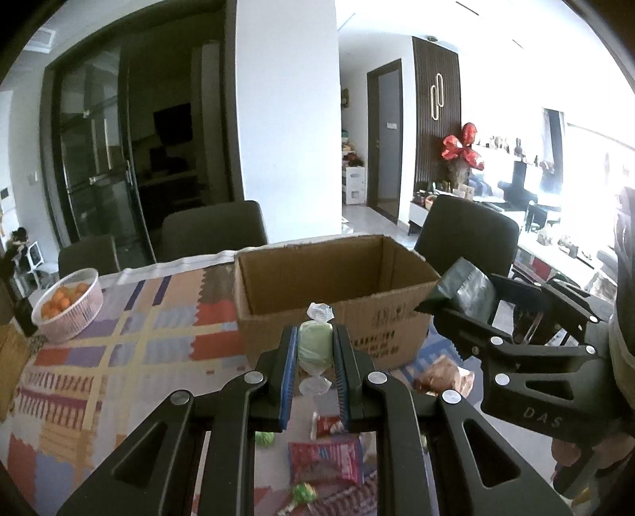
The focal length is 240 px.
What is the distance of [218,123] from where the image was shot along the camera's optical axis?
1.188m

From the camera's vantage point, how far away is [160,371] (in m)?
0.313

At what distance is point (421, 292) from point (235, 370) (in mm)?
280

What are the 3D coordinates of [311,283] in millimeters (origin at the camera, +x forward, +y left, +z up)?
(378, 5, -22)

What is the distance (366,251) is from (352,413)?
32.8 centimetres

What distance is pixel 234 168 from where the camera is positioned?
4.038 feet

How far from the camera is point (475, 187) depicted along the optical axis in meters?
2.667

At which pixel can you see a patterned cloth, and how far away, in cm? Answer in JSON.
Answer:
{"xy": [119, 337], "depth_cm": 36.6}

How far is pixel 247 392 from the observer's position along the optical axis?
6.8 cm

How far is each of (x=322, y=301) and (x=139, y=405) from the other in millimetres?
346

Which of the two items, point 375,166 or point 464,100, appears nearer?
point 464,100

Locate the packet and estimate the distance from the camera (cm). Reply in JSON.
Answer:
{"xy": [462, 288], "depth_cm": 13.4}

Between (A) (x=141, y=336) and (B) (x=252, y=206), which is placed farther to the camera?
(B) (x=252, y=206)

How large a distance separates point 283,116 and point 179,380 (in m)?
1.330

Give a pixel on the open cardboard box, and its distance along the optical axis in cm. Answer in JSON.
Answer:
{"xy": [337, 285], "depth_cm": 39.3}

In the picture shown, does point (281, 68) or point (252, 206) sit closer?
point (252, 206)

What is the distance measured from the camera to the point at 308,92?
111.1 cm

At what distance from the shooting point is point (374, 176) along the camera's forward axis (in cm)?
341.7

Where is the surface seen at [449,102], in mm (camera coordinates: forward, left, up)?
(1882, -1457, 1817)

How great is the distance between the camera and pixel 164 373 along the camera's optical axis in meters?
0.311

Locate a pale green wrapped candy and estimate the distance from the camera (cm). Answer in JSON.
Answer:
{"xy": [316, 349], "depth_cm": 11.1}
